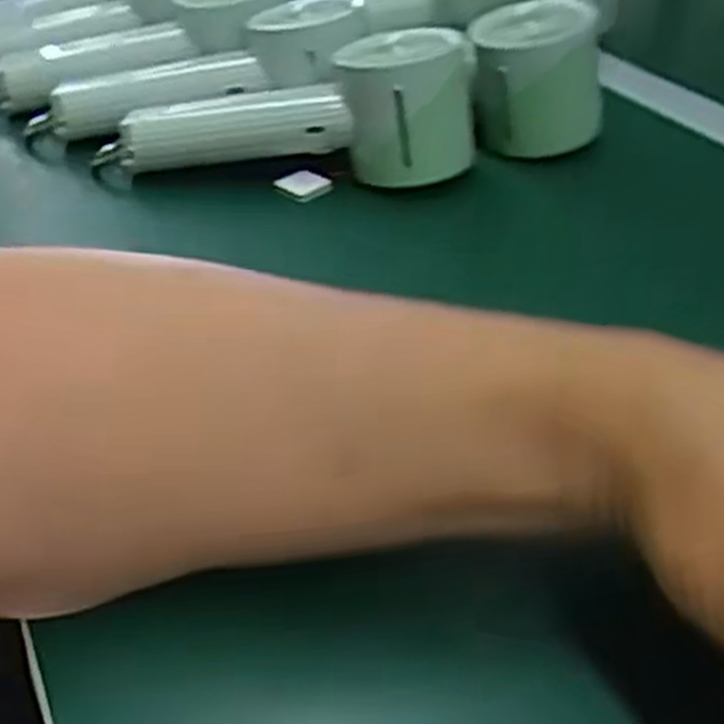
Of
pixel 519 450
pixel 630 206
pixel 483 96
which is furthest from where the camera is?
pixel 630 206

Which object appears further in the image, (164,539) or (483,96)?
(483,96)

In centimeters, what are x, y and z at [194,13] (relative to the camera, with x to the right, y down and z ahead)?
(-9.5, -19.8, 52.9)

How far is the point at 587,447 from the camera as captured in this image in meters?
0.215

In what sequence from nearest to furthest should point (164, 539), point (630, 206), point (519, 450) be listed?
point (519, 450) → point (164, 539) → point (630, 206)

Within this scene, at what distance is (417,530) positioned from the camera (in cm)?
23.6

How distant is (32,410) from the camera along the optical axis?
23.7cm

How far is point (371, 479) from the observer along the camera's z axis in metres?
0.230

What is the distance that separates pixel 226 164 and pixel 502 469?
0.290 m

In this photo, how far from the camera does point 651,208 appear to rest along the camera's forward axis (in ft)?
1.970

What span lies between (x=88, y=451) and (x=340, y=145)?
0.260 m

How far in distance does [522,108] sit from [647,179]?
5.91 inches

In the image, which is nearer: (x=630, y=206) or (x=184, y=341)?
(x=184, y=341)

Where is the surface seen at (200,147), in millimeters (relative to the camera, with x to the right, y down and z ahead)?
(-81, -107, 463)

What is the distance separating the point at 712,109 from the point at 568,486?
416 mm

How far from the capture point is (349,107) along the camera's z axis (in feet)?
1.466

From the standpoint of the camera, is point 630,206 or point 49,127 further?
point 630,206

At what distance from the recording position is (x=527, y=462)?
0.220m

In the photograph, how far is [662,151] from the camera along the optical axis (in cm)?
55.6

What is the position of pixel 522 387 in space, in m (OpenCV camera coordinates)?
(0.037, 0.006, 0.213)

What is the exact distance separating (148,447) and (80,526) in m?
0.027

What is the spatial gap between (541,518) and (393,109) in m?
0.266

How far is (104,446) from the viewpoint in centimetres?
24.1
